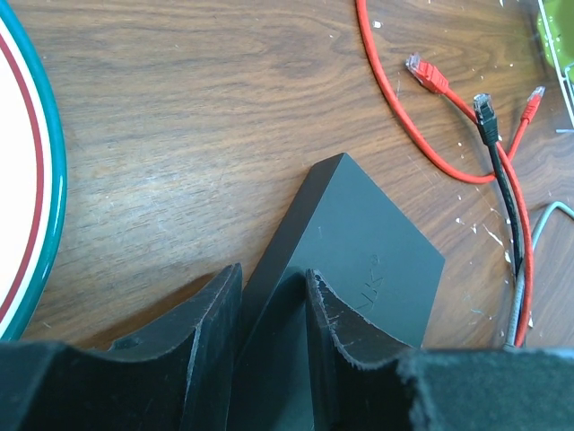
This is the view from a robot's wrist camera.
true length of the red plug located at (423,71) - 4.0 cm
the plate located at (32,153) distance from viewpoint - 10.3 cm
